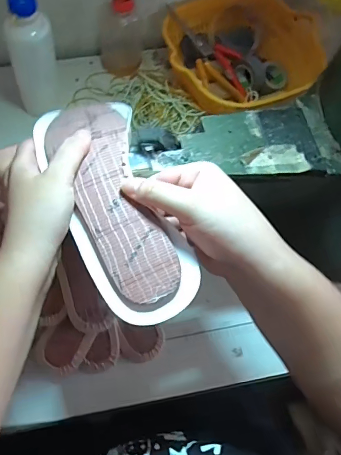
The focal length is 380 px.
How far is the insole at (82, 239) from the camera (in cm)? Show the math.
Endpoints: (60, 110), (154, 325)
True span ~ 19.9 cm
Apparent span = sqrt((154 - 60)**2 + (325 - 110)**2) = 235 px
Depth = focal length * true span / apparent span = 380 * 19.9 / 235 = 32.2 cm
